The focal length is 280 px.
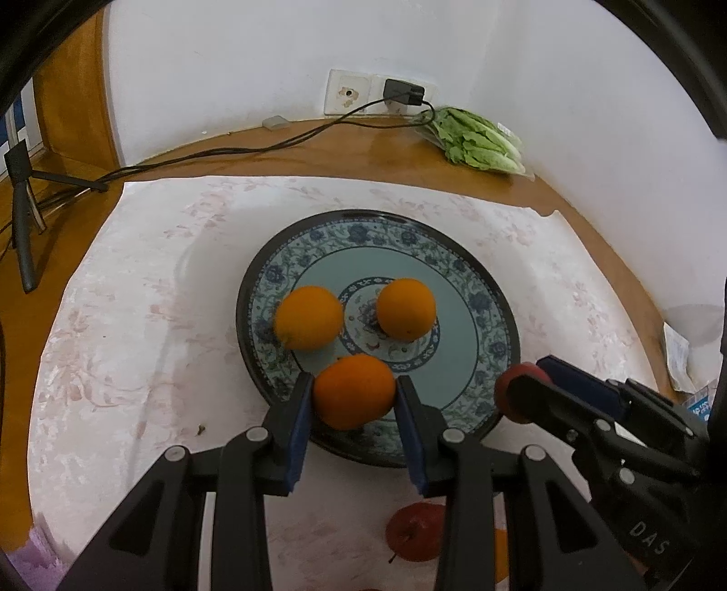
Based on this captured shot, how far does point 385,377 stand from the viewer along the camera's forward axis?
0.11 metres

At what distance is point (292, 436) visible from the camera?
0.256ft

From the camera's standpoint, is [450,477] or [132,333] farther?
[132,333]

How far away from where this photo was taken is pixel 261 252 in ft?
0.53

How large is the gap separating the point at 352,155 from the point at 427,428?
0.33 m

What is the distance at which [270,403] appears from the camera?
112 millimetres

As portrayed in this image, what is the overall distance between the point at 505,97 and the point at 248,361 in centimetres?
73.6

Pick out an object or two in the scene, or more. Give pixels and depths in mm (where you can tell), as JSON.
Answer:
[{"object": "apple", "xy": [501, 395], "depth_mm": 113}, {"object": "black cable", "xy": [218, 152]}, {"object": "blue floral plate", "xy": [364, 234], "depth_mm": 204}, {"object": "small tripod", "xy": [23, 218]}, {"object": "wall socket", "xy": [361, 85], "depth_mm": 366}]

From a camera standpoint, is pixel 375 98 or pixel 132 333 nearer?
pixel 132 333

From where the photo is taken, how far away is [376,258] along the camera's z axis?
0.20 meters

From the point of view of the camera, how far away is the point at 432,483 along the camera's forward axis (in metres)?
0.06

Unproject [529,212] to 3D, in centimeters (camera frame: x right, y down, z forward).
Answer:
(25.9, -14.3, 32.5)

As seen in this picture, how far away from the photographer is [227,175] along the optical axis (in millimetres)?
252

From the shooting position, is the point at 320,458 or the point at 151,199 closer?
the point at 320,458

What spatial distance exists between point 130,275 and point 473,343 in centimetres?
24.7

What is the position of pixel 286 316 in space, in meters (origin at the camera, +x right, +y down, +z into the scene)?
(-0.030, 0.003, 0.127)

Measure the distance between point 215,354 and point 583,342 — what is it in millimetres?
310

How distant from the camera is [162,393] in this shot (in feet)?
0.39
